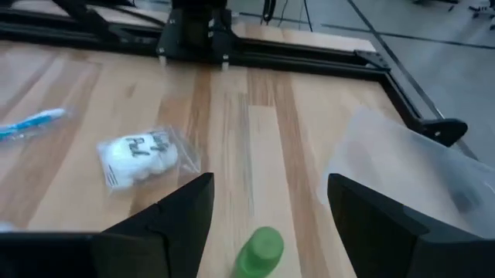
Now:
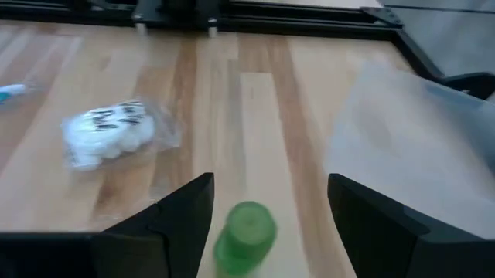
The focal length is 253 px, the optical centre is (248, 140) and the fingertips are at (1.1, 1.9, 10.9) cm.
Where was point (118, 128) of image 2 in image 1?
[150, 155]
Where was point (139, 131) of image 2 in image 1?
[165, 157]
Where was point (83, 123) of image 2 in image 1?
[120, 148]
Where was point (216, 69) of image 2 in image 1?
[228, 102]
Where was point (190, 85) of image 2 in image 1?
[205, 115]
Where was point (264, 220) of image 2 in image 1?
[277, 243]
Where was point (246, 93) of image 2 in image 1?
[253, 125]
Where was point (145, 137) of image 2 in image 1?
[170, 163]
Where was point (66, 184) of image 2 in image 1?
[104, 201]
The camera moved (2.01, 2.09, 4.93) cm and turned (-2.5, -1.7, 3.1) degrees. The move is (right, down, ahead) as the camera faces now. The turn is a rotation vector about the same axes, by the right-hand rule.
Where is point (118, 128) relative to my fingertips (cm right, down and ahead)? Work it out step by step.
Match in image 1: (150, 155)
Lens distortion: small
With the camera's turn undone = (150, 155) rotated by (2.5, 1.7, -3.1) degrees = (159, 149)
Parallax in x = 159 - 118 = 41 px
Pixels from centre = 159 - 248 = -89 px
Depth = (focal length × move right - pixels from centre × move ahead) / parallax = (253 × 2.01 - (-89) × 4.93) / 41 = (508.53 - (-438.77)) / 41 = 947.3 / 41 = 23.1 cm
Right of the camera = (x - centre x) × depth / focal length = (118 - 248) × 23.1 / 253 = -11.9 cm
Down from the camera = (y - centre y) × depth / focal length = (128 - 140) × 23.1 / 253 = -1.1 cm
Offset = (right, down, depth) - fingertips = (-11.9, -1.1, 23.1) - (1.1, 1.9, 10.9) = (-13.0, -3.0, 12.2) cm
Between the fingers? no
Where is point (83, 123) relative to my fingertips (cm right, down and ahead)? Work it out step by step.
Match in image 1: (120, 148)
Lens distortion: small
With the camera's turn undone = (120, 148) rotated by (2.5, 1.7, -3.1) degrees = (130, 144)
Parallax in x = 130 - 83 = 47 px
Pixels from centre = 130 - 248 = -118 px
Depth = (focal length × move right - pixels from centre × move ahead) / parallax = (253 × 2.01 - (-118) × 4.93) / 47 = (508.53 - (-581.74)) / 47 = 1090.27 / 47 = 23.2 cm
Right of the camera ≈ -15.4 cm
Down from the camera ≈ -1.6 cm
Offset = (right, down, depth) - fingertips = (-15.4, -1.6, 23.2) - (1.1, 1.9, 10.9) = (-16.5, -3.5, 12.3) cm
Between the fingers? no
